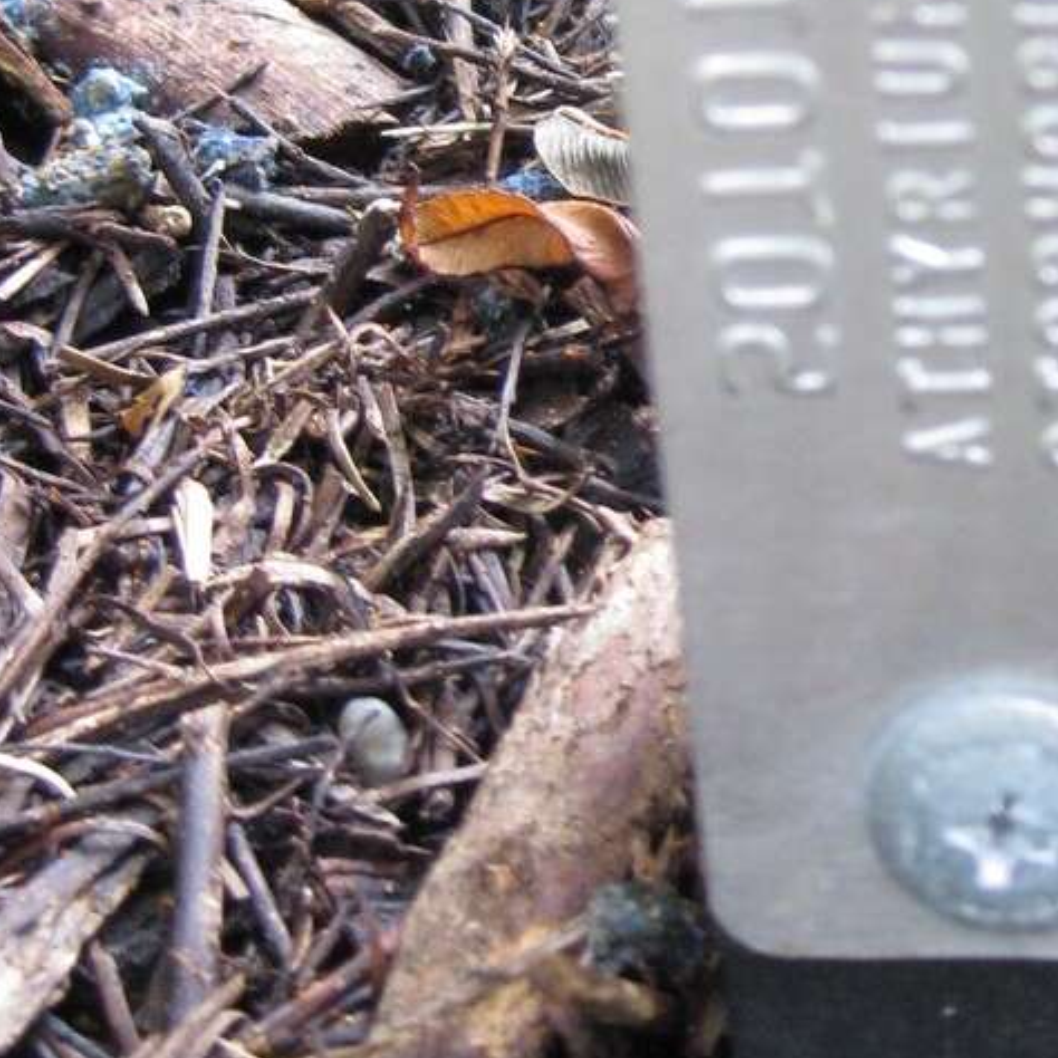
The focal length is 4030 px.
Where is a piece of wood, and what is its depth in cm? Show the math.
Location: (547, 824)
Edge pixels: (440, 1039), (668, 539)
Apparent size = √((668 - 440)² + (1039 - 539)²) = 550 px
Real size ≈ 2.6 cm
Distance = focal length × real size / apparent size = 4030 × 2.6 / 550 = 19.1 cm
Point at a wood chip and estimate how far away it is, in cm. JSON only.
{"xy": [204, 32], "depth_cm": 24.8}
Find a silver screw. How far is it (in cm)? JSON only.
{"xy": [1005, 806], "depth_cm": 17.3}
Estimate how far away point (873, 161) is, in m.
0.164
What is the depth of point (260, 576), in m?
0.212
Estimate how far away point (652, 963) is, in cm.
18.7
